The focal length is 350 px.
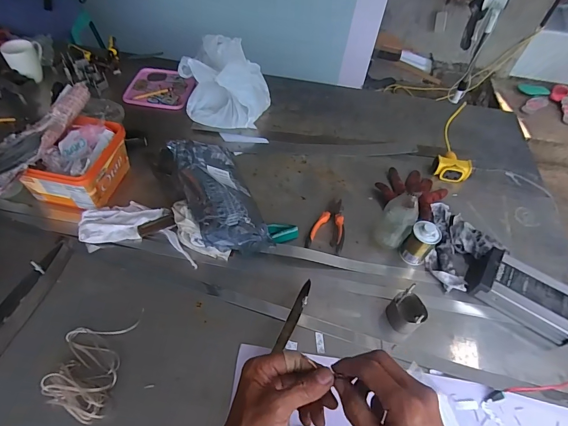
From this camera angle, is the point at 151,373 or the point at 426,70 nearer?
the point at 151,373

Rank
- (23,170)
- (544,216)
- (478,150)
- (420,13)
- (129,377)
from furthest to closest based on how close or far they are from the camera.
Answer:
(420,13)
(478,150)
(544,216)
(23,170)
(129,377)

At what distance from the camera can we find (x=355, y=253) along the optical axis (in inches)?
30.24

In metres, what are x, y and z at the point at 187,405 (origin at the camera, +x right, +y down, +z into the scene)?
(-0.163, 0.325, 0.580)

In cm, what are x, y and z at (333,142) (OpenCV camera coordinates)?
(14.1, -20.0, 100.0)

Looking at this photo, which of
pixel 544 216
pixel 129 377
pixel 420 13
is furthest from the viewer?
pixel 420 13

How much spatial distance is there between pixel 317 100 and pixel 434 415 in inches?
38.78

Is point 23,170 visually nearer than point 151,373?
No

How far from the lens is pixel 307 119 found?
1060 millimetres

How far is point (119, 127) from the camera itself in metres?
0.773

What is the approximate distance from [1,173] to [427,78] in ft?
8.560

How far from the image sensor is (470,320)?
2.293 ft

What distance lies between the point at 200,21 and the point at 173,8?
152 mm

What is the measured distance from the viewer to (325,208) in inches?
33.15

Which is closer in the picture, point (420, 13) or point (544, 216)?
point (544, 216)

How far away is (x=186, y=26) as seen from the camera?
182.2 cm

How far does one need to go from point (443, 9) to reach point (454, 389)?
2419 mm

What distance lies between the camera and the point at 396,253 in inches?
31.11

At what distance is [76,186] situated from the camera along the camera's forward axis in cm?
68.6

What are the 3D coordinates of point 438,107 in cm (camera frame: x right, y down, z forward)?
(48.6, -33.1, 111.9)

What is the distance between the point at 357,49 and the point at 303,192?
1.367 meters

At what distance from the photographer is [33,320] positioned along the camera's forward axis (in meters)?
0.614

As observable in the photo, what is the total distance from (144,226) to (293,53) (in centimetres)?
157.5
